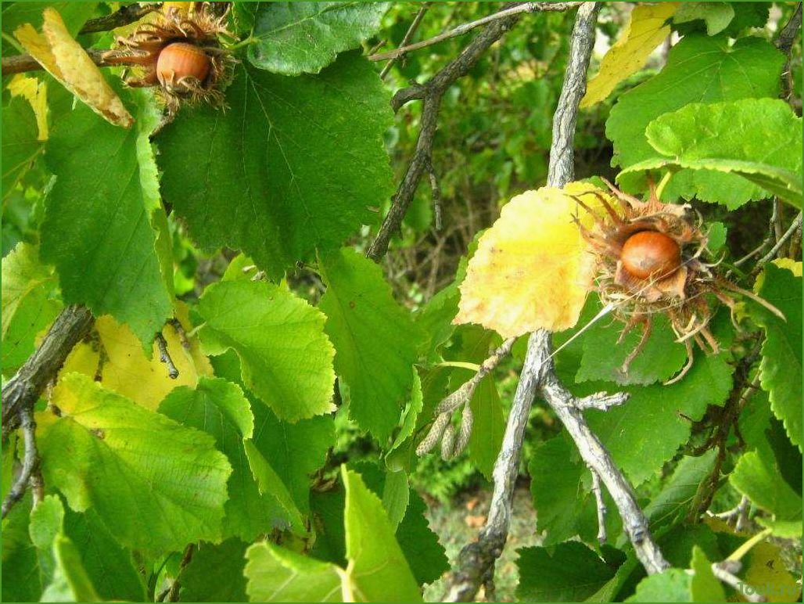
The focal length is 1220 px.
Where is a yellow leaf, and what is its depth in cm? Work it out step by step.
Location: (532, 264)
Endpoints: (491, 327), (583, 182)
Apparent size = √((583 - 491)² + (327 - 182)²) = 172 px
Real size ≈ 4.6 cm
Distance from the camera = focal length · real size / apparent size = 1220 · 4.6 / 172 = 32.6 cm
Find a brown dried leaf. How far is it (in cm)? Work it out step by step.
Location: (73, 67)
Endpoints: (30, 24), (130, 127)
Apparent size = √((130 - 30)² + (127 - 24)²) = 144 px
Real size ≈ 3.8 cm
Distance from the camera = focal length · real size / apparent size = 1220 · 3.8 / 144 = 32.2 cm
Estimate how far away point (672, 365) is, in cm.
34.3
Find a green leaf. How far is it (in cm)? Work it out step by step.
Location: (104, 223)
Endpoints: (75, 109), (145, 343)
Apparent size = √((145 - 75)² + (343 - 109)²) = 244 px
Real size ≈ 6.9 cm
Distance from the camera = focal length · real size / apparent size = 1220 · 6.9 / 244 = 34.5 cm
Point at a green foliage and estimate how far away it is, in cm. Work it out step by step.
Location: (281, 163)
Endpoints: (174, 207), (389, 117)
Apparent size = √((389 - 174)² + (207 - 117)²) = 233 px
Real size ≈ 7.0 cm
Distance from the camera = focal length · real size / apparent size = 1220 · 7.0 / 233 = 36.7 cm
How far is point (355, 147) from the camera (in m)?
0.367
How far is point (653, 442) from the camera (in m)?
0.358
